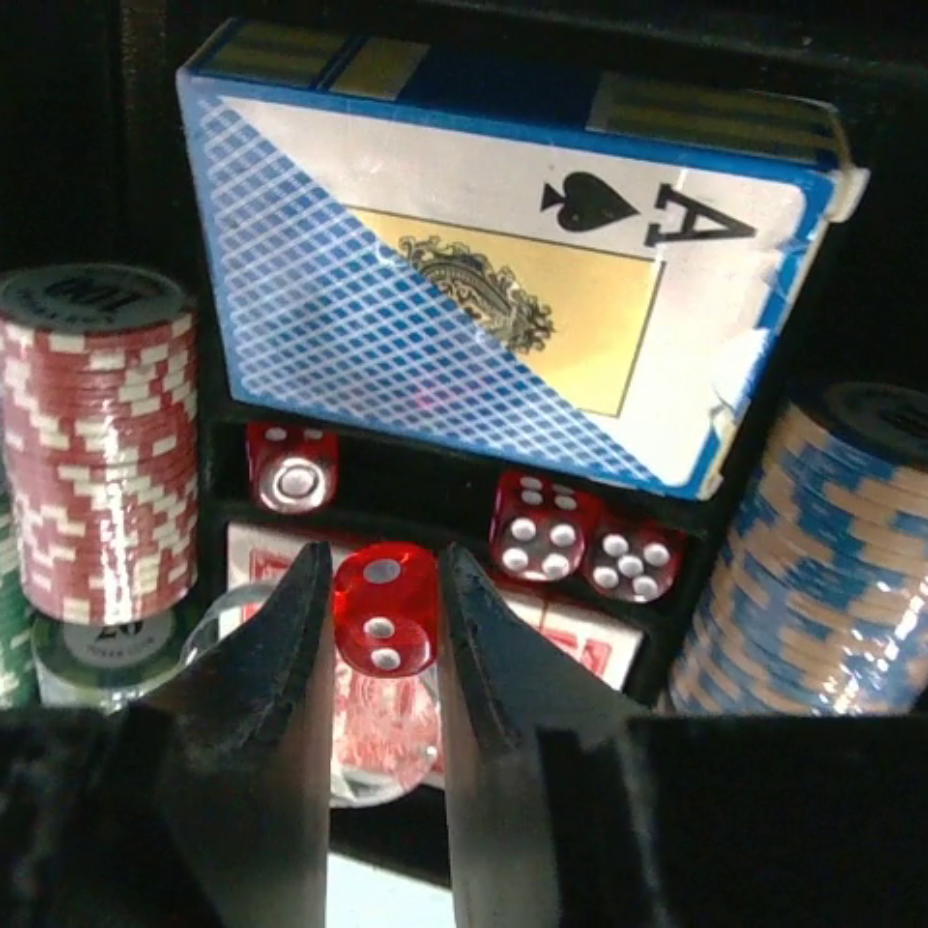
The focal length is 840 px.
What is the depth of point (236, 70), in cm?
11.7
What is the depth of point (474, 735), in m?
0.090
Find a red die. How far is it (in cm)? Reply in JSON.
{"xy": [290, 453], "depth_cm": 16.7}
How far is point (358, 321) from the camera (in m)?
0.140
